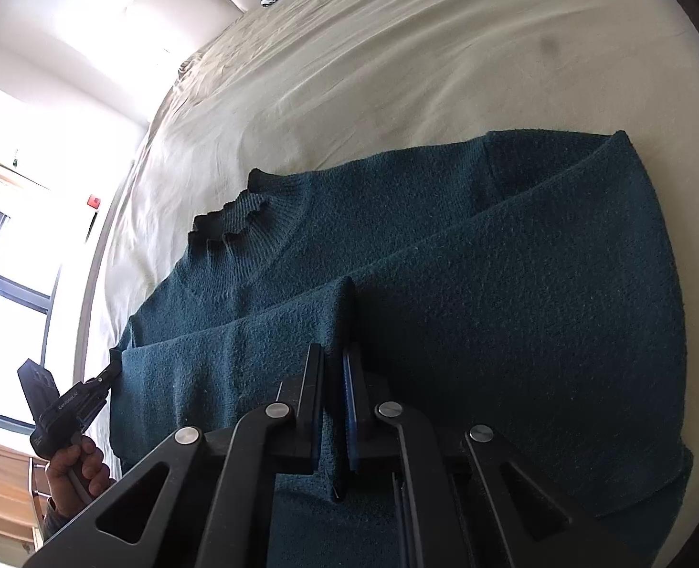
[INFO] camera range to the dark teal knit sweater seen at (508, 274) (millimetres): 112
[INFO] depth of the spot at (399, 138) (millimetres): 180
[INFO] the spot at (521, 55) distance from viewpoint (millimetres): 140
